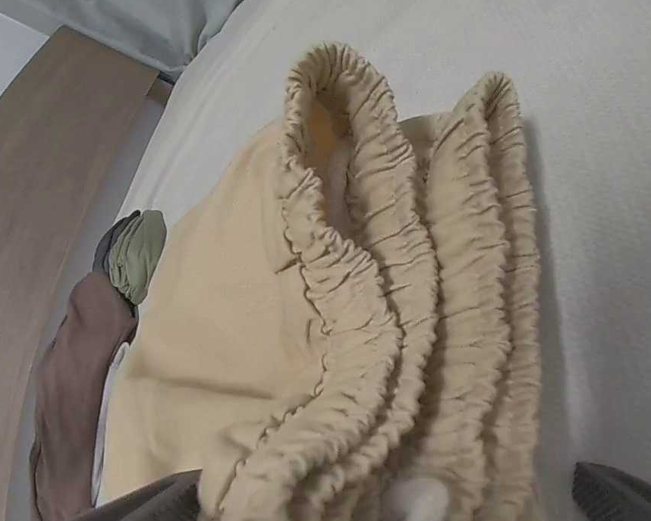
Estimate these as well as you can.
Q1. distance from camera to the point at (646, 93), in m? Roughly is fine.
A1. 0.08

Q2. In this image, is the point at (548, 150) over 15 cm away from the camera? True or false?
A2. False

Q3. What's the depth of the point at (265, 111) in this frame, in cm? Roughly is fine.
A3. 33

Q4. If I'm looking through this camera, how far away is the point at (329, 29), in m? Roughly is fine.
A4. 0.30

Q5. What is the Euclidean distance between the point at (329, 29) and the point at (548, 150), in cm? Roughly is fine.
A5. 26

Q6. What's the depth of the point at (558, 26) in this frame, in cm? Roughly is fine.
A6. 11

